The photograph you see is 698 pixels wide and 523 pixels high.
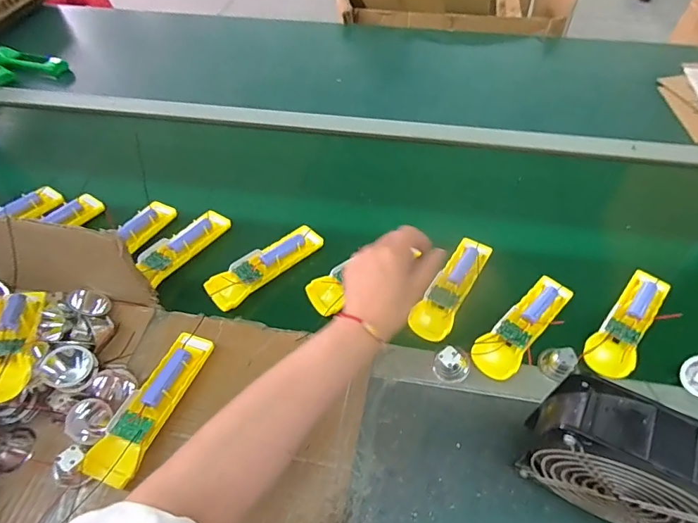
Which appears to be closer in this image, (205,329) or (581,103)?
(205,329)

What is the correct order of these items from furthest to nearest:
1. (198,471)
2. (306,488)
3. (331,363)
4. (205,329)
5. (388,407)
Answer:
1. (205,329)
2. (388,407)
3. (306,488)
4. (331,363)
5. (198,471)

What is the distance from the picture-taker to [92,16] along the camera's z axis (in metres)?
1.04

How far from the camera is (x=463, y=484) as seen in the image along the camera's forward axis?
0.39m

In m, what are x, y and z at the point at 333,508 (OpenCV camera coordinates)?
(-0.013, 0.226, 0.379)

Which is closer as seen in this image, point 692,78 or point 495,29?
point 692,78

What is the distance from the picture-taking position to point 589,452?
0.960 ft

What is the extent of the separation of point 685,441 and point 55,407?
0.53 m

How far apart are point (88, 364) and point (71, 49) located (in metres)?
0.89

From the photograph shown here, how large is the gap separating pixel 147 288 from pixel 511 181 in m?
0.67

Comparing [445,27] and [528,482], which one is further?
[445,27]

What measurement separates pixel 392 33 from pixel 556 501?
0.91m

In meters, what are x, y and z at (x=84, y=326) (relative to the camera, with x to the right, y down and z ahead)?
(-0.270, 0.067, 0.450)

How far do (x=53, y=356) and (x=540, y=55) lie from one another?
959mm

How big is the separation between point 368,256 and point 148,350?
0.28 metres

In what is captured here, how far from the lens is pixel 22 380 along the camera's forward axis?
1.195ft

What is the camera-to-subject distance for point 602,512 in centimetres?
34.6

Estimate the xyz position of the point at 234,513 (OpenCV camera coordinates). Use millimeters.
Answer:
(-76, 169, 281)

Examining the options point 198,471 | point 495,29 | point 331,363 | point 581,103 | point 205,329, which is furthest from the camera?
point 495,29

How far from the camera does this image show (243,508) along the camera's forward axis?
0.28m

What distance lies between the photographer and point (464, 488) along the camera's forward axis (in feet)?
1.27

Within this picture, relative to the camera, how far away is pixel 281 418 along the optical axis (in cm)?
30.8

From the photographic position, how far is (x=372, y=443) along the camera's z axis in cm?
41.9
